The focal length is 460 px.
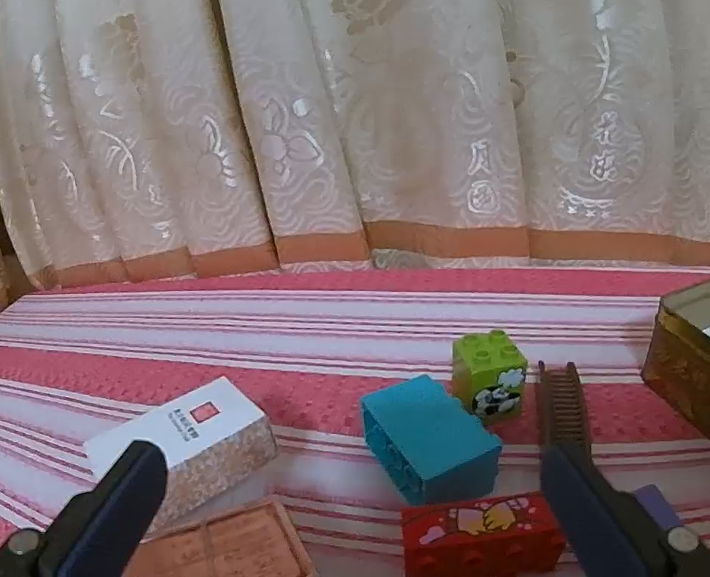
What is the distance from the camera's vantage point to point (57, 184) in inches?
16.81

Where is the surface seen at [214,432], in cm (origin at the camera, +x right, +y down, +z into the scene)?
(-5.7, 5.8, 17.0)

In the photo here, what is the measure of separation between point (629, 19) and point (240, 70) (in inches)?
13.22

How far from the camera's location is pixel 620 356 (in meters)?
0.265

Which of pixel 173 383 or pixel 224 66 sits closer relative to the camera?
pixel 173 383

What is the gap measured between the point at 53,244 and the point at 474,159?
1.616 feet

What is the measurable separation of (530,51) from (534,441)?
314mm

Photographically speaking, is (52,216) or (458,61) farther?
(52,216)

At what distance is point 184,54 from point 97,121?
13.1 centimetres

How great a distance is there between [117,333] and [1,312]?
28.4 centimetres

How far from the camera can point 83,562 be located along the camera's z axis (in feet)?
0.193

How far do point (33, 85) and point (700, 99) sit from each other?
2.243 feet

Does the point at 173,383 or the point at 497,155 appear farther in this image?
the point at 497,155

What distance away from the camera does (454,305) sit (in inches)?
13.91

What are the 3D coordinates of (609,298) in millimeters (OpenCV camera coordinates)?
(213, 6, 336)

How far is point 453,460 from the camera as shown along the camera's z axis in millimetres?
171

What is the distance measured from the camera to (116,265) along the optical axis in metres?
0.478

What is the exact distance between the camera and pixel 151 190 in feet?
1.415

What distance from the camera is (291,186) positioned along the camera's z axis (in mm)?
398

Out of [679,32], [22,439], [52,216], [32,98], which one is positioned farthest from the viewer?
[52,216]

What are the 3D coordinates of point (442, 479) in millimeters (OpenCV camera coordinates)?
(35, 76, 167)

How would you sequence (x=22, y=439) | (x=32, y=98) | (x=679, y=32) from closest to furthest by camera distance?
(x=22, y=439)
(x=679, y=32)
(x=32, y=98)

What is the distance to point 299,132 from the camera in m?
0.370
